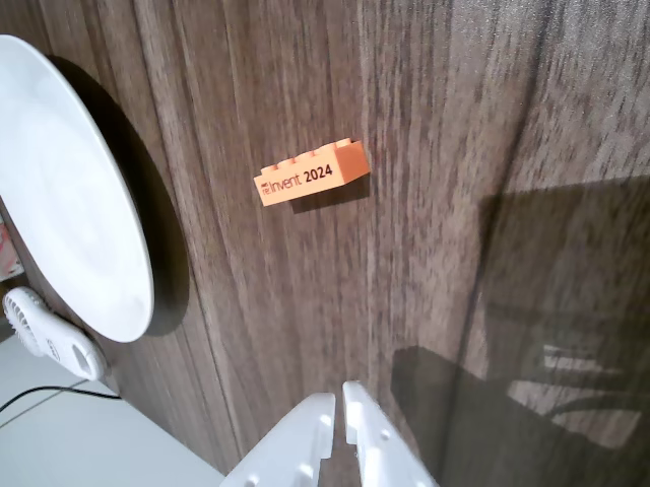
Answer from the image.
Question: Depth ordering question: the spot at pixel (x=240, y=129) in front of the spot at pixel (x=505, y=62) relative to the camera?
Answer: no

Question: The spot at pixel (x=27, y=255) — depth (inches)? Reply in plain English.
Answer: Close to 14.8 inches.

Question: Find the depth of the spot at pixel (x=135, y=290). I need it in inches. Reply in plain English.
Answer: That's 8.8 inches.

Question: Can you tell how far the spot at pixel (x=352, y=90) is from the camera (inches)? Reply in plain English.
Answer: That's 4.2 inches.

Question: Estimate the distance from the camera to the spot at pixel (x=168, y=47). I need it in inches. Reply in plain English.
Answer: Somewhere near 5.7 inches.

Question: How far away from the viewer does the spot at pixel (x=500, y=190) sit (inches)? Reply in plain English.
Answer: 3.6 inches from the camera.

Question: Determine the distance from the spot at pixel (x=500, y=190) to the spot at pixel (x=240, y=129). I need it in inches. Reply in plain English.
Answer: Best guess: 3.7 inches.

Question: Please give distance of the spot at pixel (x=168, y=47) from the spot at pixel (x=505, y=62). I need it in inches. Reply in plain English.
Answer: Roughly 4.9 inches in a straight line.

